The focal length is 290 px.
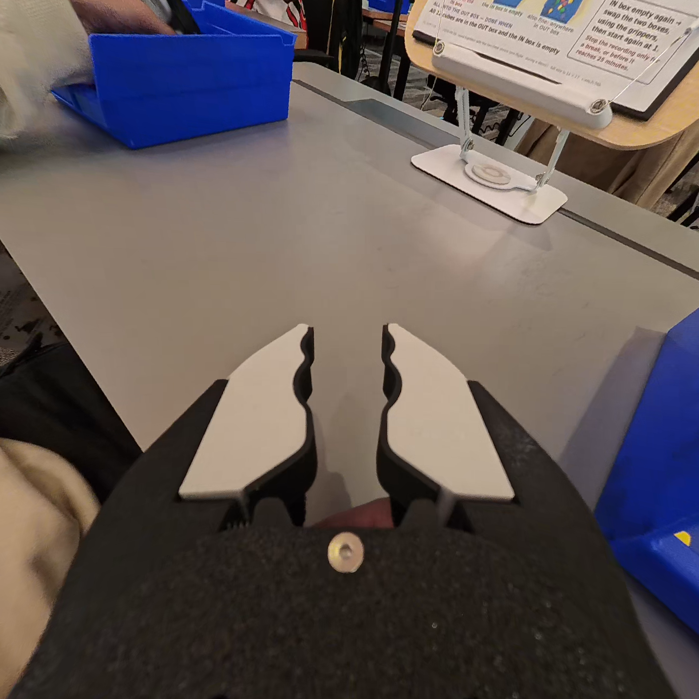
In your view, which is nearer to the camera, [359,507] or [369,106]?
[359,507]

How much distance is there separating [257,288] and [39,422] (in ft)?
0.83

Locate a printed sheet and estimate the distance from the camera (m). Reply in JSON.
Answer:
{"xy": [567, 34], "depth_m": 0.297}

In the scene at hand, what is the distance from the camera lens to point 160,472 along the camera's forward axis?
0.215 ft

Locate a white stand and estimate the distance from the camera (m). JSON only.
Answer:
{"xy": [488, 181], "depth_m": 0.452}

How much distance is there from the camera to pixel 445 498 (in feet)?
0.20

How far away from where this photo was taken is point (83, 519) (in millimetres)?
233

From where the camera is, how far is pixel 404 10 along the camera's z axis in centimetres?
226.1

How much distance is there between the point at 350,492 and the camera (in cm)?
16.9

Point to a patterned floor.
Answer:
(423,91)

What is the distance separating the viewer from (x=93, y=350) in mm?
197

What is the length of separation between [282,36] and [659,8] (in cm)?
44.0

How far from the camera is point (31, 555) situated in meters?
0.20

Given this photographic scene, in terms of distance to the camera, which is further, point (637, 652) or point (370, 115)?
point (370, 115)

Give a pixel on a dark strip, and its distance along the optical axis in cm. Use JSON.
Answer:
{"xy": [624, 242], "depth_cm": 41.6}

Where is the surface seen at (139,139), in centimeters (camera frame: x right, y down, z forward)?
(-25.3, -25.2, 35.3)

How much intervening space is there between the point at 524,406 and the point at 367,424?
0.12m

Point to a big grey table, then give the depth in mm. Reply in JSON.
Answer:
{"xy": [302, 234], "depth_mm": 313}

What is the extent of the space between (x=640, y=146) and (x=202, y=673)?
0.46 m

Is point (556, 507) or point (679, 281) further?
point (679, 281)

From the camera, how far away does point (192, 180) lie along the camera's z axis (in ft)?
1.13

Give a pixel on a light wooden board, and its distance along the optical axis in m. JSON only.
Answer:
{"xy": [567, 125], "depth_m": 0.314}

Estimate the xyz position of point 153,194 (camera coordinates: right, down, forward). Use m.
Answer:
(-0.211, -0.167, 0.315)
